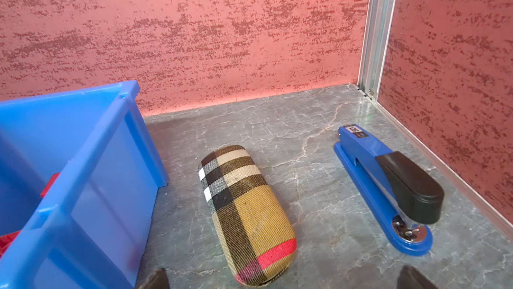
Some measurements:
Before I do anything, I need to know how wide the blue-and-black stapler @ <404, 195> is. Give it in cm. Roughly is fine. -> I'd put it at 6cm.
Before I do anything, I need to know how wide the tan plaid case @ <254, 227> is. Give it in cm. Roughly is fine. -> I'd put it at 6cm.
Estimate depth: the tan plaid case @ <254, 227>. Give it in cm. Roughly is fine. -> Depth: 19cm.
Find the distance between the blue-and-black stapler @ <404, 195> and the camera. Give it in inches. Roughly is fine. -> About 8in from the camera.
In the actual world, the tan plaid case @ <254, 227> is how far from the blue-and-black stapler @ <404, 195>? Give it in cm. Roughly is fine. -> Somewhere around 13cm.
